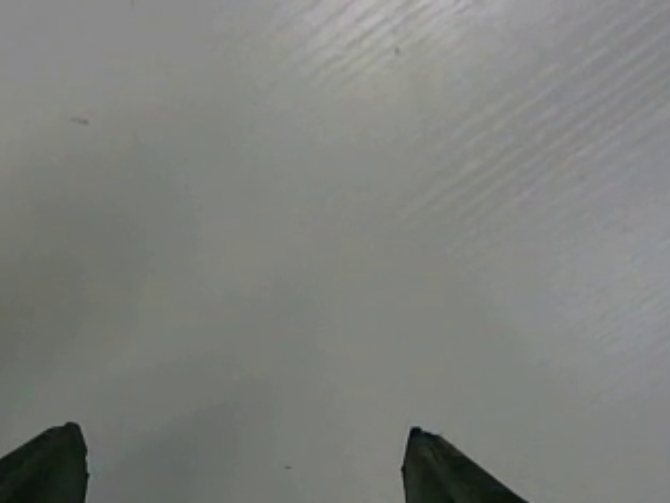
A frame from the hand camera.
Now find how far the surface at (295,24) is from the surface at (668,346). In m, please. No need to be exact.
approximately 0.14 metres

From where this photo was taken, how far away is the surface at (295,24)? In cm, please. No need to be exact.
approximately 23 centimetres

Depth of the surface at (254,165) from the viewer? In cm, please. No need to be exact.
approximately 23 centimetres

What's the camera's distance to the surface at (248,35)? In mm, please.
approximately 229 millimetres

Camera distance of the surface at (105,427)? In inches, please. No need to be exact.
approximately 10 inches

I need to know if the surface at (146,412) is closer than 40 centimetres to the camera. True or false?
true

